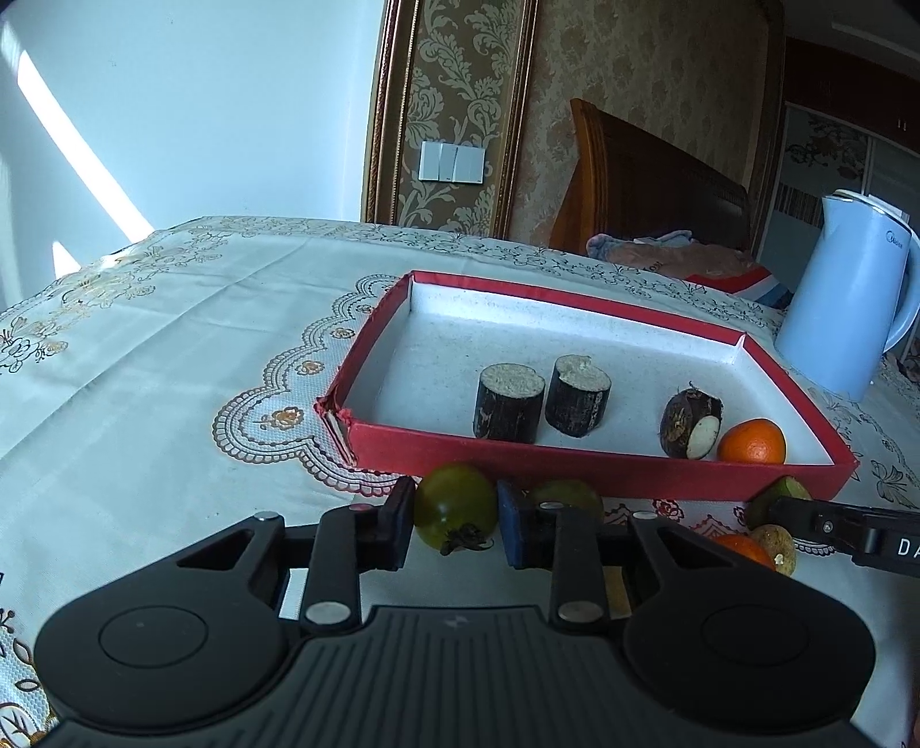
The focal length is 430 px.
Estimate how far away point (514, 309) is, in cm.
34.2
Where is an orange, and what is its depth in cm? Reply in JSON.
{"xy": [752, 441], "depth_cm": 19.0}
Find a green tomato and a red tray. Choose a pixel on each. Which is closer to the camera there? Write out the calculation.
Green tomato: at (453, 507), depth ≈ 13.7 cm
Red tray: at (575, 457), depth ≈ 17.5 cm
Compare the depths: 13.7 < 17.5
Closer: green tomato
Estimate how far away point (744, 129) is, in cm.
178.8
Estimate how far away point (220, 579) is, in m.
0.06
